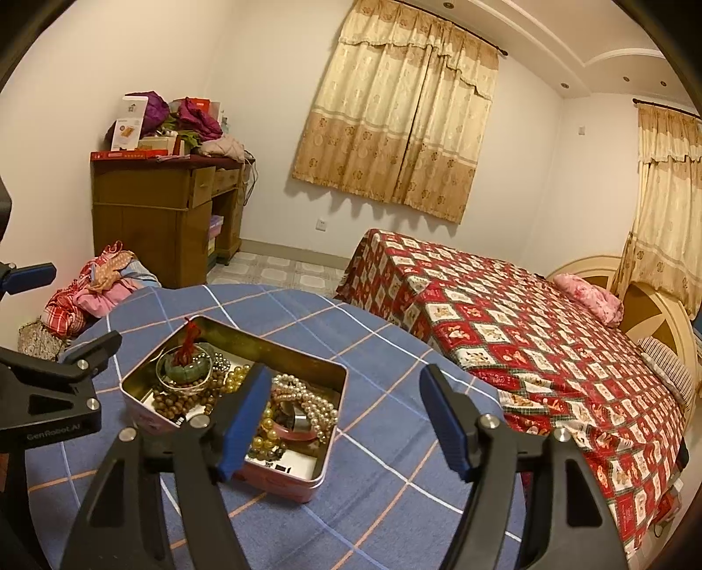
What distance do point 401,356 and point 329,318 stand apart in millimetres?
134

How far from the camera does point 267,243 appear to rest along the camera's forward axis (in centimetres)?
221.9

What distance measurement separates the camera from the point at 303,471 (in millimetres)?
207

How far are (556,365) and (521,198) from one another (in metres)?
2.41

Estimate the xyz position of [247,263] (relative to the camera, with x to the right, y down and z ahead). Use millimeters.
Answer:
(-745, -283, 2017)

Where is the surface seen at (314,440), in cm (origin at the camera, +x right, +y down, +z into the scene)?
(-2.8, 14.2, 24.3)

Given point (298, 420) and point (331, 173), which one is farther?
point (331, 173)

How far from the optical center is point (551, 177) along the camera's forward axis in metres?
2.02

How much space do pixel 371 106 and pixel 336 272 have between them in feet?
4.71

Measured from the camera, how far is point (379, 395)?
324mm

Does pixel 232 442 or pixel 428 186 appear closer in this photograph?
pixel 232 442

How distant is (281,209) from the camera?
2094 millimetres

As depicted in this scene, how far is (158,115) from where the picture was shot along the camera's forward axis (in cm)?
85.4

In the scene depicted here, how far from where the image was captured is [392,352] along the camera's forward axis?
0.40 metres

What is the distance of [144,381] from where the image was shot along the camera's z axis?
0.699 ft

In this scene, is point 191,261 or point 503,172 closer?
point 191,261

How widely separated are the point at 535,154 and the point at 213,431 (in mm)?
3144
